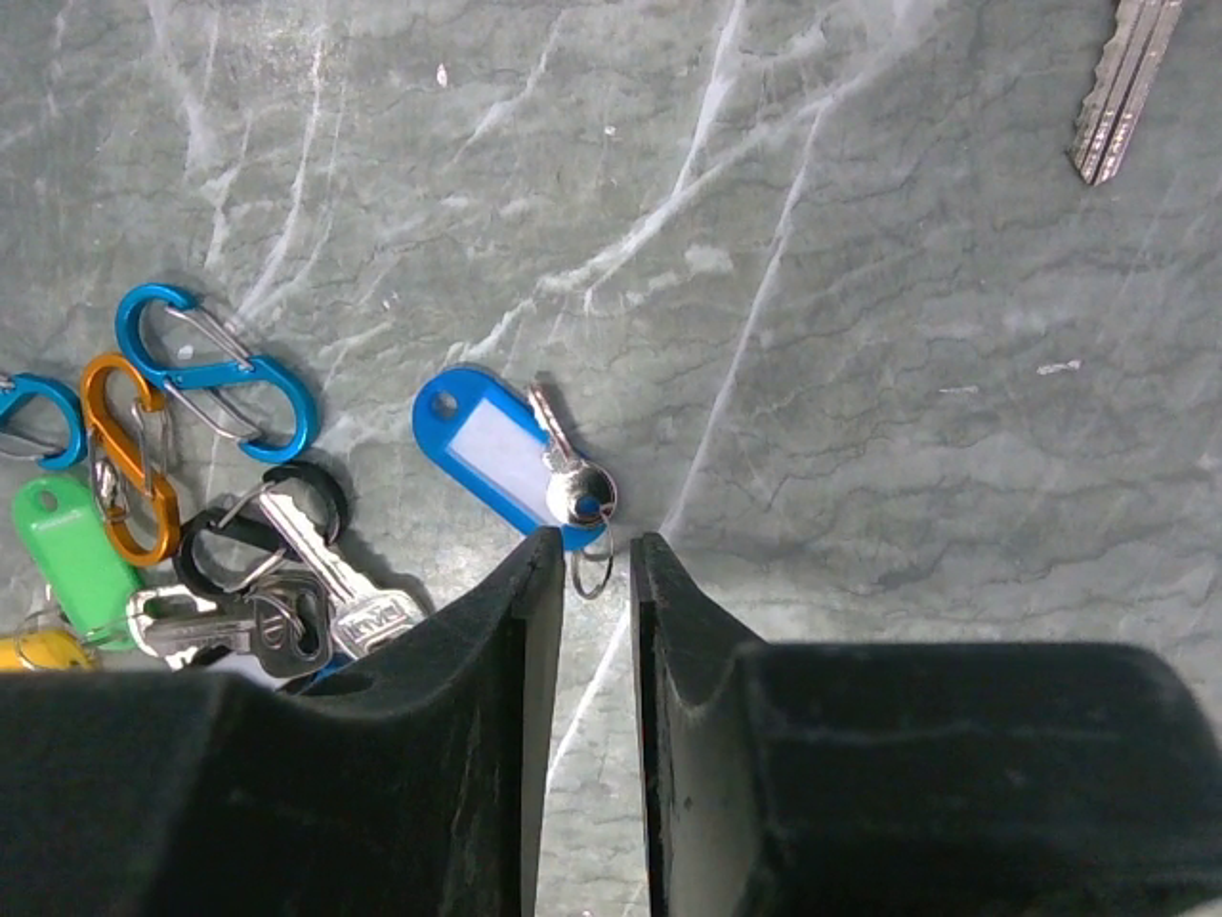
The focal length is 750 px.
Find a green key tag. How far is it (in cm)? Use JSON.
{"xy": [58, 520], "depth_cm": 18.6}
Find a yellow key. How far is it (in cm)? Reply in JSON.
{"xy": [35, 650], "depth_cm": 20.3}
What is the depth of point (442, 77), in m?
0.14
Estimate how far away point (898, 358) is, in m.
0.14
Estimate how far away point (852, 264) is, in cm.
13.8
